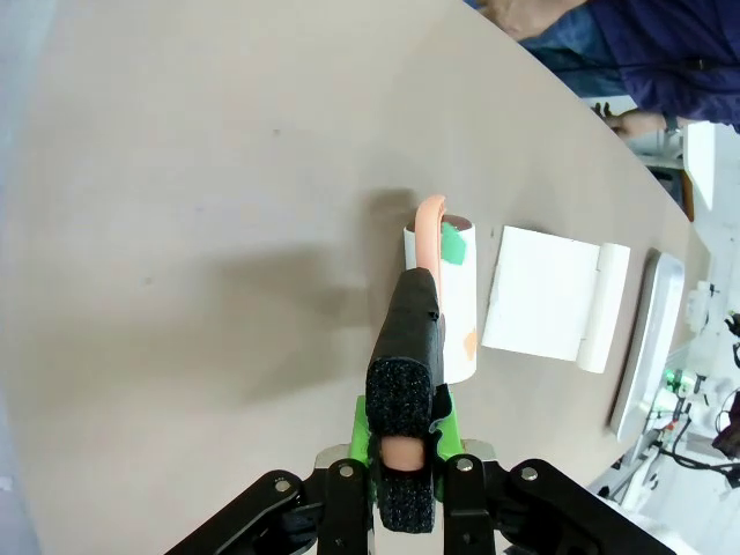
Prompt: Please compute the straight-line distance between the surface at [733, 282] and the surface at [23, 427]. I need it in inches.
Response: The distance is about 156.7 in.

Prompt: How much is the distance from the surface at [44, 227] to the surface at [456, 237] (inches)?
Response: Looks like 8.8 in.

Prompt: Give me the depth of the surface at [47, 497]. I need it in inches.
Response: Looks like 6.1 in.

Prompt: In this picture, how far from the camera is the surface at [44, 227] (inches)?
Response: The surface at [44, 227] sits about 5.7 in away.

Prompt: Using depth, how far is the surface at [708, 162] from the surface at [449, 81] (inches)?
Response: Roughly 52.7 in in a straight line.

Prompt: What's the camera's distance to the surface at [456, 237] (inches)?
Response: About 10.0 in.

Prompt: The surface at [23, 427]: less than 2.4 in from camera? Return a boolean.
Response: False

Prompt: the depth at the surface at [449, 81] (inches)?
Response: I'd say 10.5 in.

